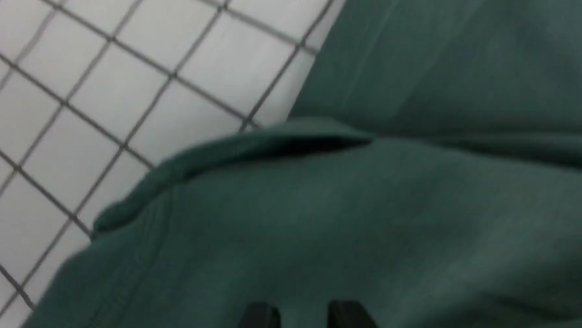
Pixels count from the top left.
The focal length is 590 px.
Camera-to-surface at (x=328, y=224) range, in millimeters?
184 millimetres.

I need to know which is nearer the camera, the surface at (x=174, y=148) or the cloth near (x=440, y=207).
The cloth near (x=440, y=207).

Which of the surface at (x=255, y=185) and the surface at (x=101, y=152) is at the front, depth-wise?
The surface at (x=255, y=185).

